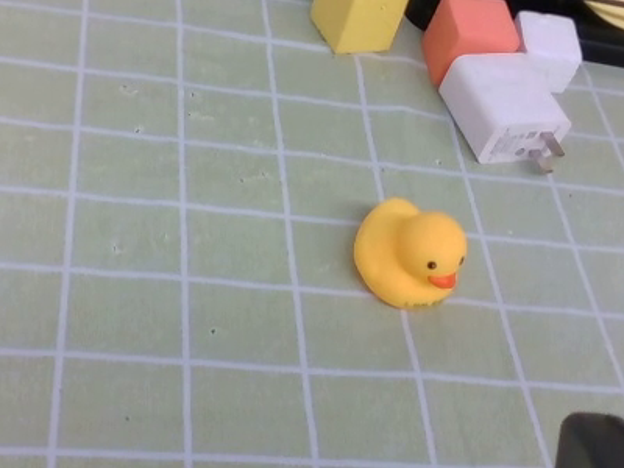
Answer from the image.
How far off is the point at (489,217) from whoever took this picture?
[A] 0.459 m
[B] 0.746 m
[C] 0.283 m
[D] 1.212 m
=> A
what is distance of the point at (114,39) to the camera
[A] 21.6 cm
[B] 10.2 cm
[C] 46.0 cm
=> C
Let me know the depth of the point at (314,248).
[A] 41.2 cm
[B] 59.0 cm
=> A
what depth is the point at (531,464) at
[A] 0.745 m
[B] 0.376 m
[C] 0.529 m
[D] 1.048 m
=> B
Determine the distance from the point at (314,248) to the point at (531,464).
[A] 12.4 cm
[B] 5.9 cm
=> A
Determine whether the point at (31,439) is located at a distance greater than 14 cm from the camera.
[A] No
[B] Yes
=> B
